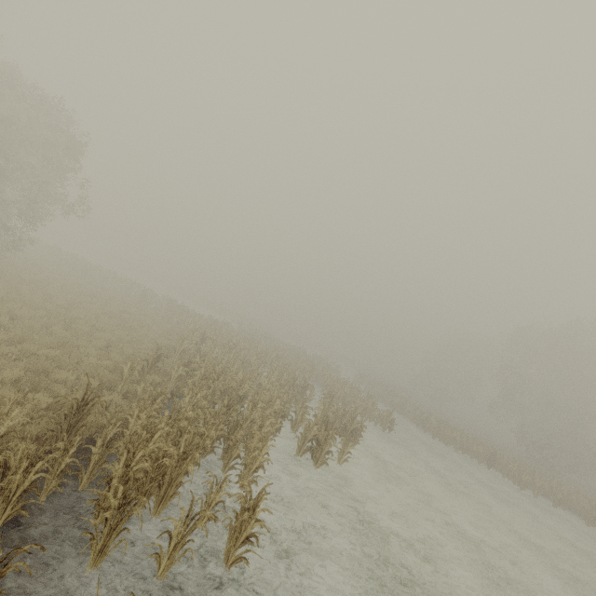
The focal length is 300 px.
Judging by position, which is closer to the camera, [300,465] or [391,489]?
[300,465]

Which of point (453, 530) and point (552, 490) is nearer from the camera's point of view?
point (453, 530)

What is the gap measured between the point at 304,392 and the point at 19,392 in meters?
13.8

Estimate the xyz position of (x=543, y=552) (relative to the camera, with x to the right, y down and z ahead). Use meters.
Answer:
(11.28, 11.71, 13.70)

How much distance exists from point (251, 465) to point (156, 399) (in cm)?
364

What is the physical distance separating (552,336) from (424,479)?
33.0 metres

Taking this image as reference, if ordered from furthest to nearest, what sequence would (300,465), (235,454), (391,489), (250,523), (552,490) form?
1. (552,490)
2. (391,489)
3. (300,465)
4. (235,454)
5. (250,523)

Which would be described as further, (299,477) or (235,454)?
(299,477)

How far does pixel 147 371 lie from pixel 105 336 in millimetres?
3886

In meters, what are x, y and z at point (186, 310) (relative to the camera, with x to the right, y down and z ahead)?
(-10.66, 1.20, 28.55)

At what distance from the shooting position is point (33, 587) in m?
4.27

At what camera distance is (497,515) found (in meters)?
15.8

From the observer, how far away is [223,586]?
5578mm

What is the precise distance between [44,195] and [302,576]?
27.7 m

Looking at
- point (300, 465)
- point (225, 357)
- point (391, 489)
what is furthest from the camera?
point (225, 357)

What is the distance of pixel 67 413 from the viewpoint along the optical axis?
629 cm

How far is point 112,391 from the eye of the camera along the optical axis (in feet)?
31.8

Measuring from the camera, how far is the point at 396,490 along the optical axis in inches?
529

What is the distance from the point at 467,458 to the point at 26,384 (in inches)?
1228

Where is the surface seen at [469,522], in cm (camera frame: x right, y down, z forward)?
(777, 1016, 1347)

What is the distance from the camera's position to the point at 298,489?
32.7ft
